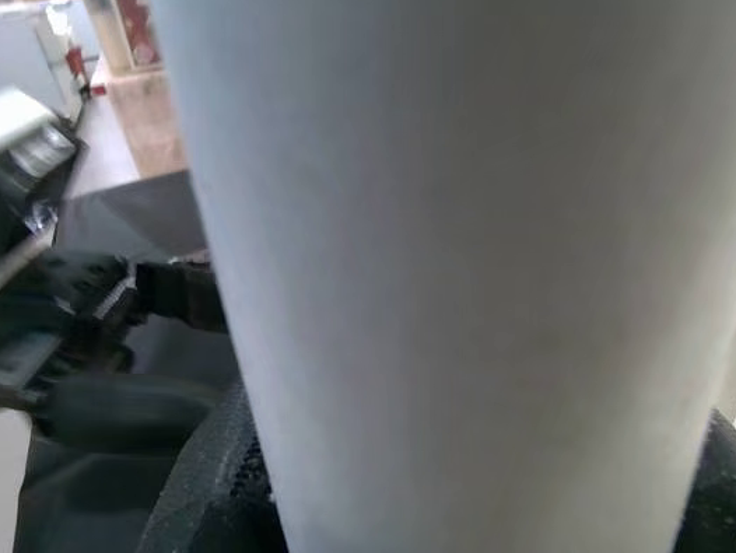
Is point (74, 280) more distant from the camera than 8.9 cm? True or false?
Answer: True
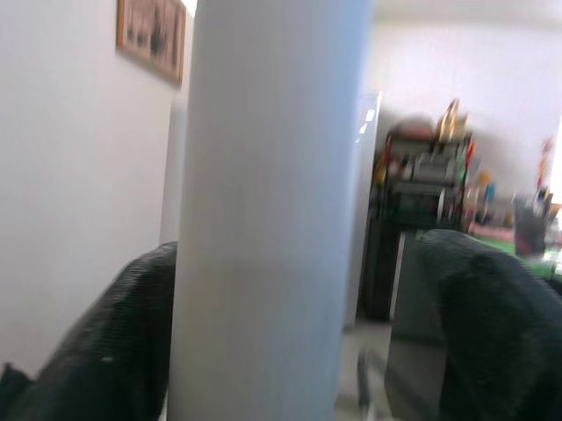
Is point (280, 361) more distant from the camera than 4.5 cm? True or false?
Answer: True
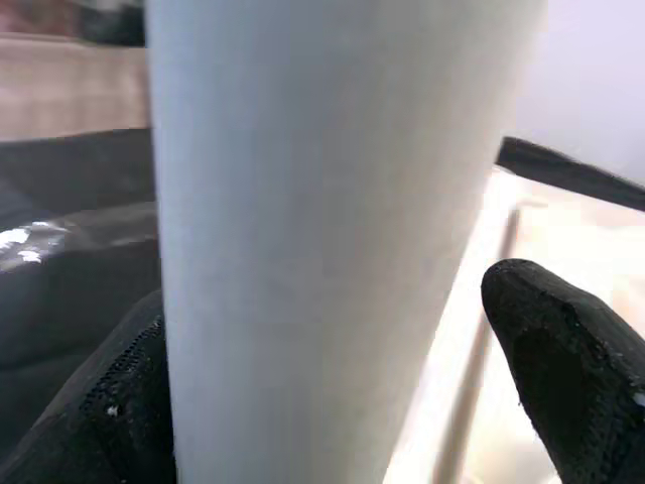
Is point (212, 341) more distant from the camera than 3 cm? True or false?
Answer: True
